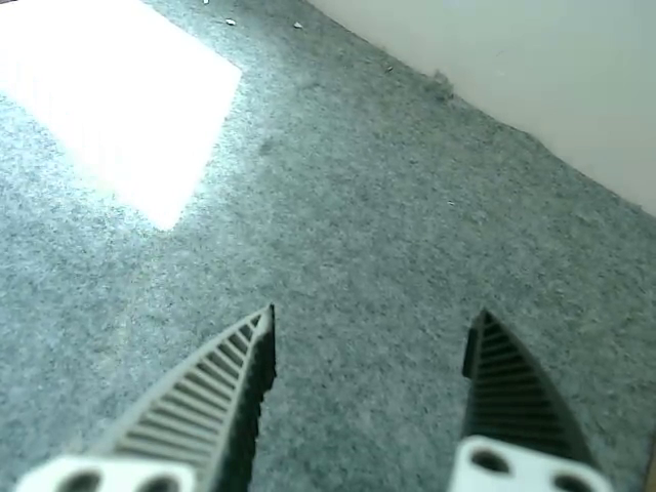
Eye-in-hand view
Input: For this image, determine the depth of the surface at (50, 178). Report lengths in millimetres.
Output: 207 millimeters
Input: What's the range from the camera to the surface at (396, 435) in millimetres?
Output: 200 millimeters
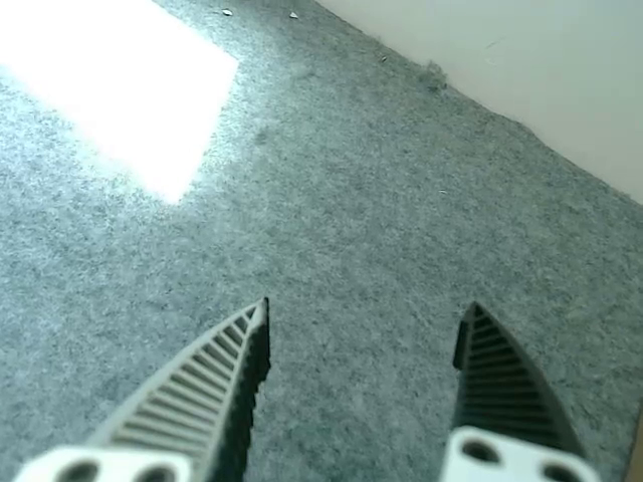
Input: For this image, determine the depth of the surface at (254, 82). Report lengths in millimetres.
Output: 260 millimeters
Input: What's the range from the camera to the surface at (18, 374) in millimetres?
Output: 172 millimeters
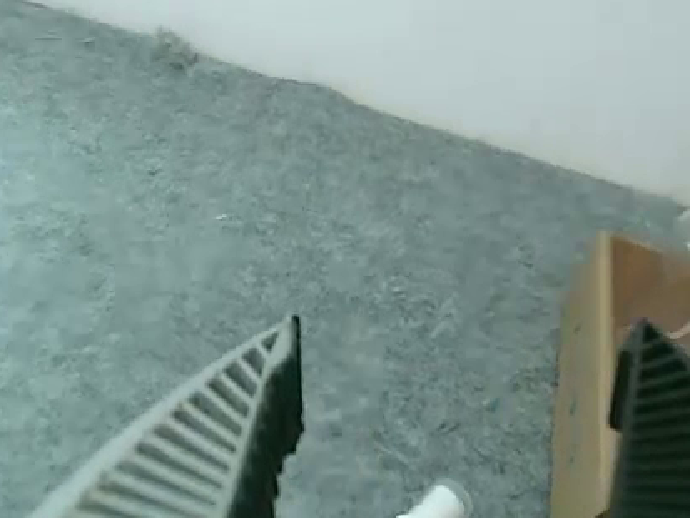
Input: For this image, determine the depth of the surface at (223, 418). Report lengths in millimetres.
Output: 103 millimeters
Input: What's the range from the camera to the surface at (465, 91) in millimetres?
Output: 564 millimeters
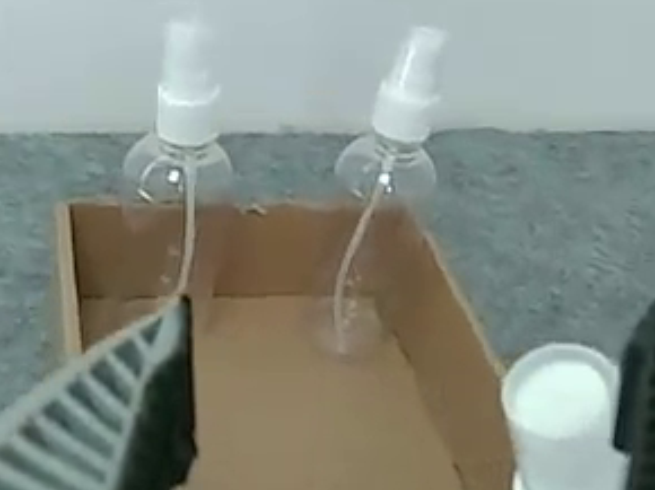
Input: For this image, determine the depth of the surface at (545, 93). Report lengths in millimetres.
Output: 706 millimeters
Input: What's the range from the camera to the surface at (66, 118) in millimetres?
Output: 620 millimeters
